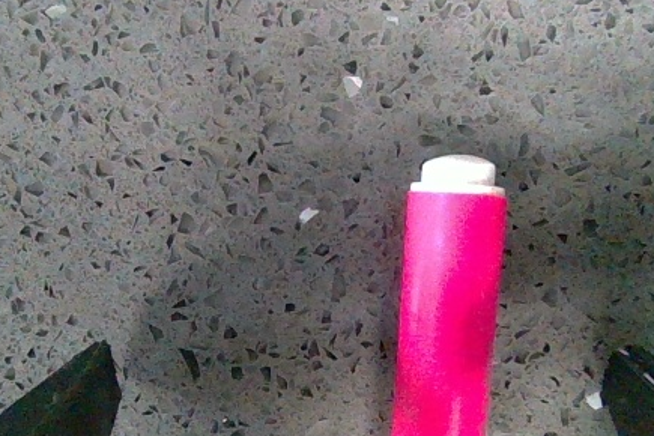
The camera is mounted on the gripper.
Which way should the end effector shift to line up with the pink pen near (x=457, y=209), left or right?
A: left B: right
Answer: B
